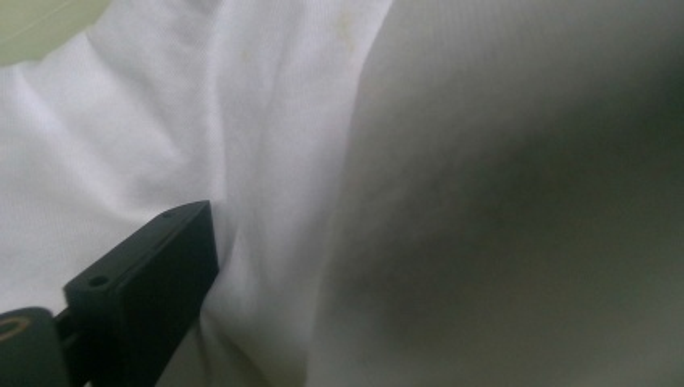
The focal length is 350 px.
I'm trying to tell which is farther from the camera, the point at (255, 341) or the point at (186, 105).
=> the point at (186, 105)
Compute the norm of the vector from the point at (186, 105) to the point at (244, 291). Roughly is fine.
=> 8 cm
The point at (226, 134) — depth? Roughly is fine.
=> 12 cm
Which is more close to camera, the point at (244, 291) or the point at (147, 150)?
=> the point at (244, 291)
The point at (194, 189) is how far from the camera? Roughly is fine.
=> 12 cm
